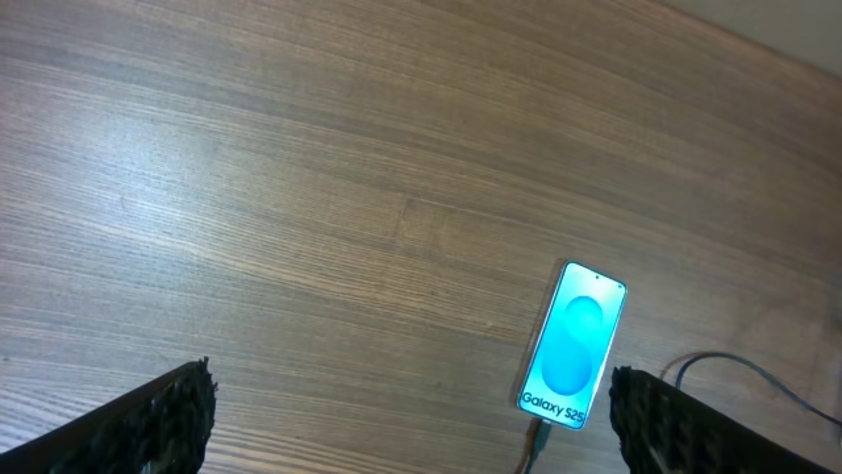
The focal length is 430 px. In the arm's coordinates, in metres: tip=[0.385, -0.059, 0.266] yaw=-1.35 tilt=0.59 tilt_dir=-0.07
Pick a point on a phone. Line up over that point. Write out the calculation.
Phone: pixel (562, 377)
Spot straight below the gripper: (358, 310)
Error right in the image ≈ 0.189 m
Error up in the image ≈ -0.061 m
Image right, in the arm's axes = (cos(yaw), sin(yaw)) = (cos(-1.35), sin(-1.35)) = (0.219, -0.976)
Image up, in the arm's axes = (-sin(yaw), cos(yaw)) = (0.976, 0.219)
Move = error right × image right + error up × image up = 0.189 × (0.219, -0.976) + (-0.061) × (0.976, 0.219) = (-0.018, -0.198) m
New position = tip + move = (0.385, -0.059) + (-0.018, -0.198) = (0.367, -0.257) m
Length of the move = √((-0.018)² + (-0.198)²) = 0.199 m
Lined up to begin with (within 0.02 m)? 0.199 ≥ 0.02, so no
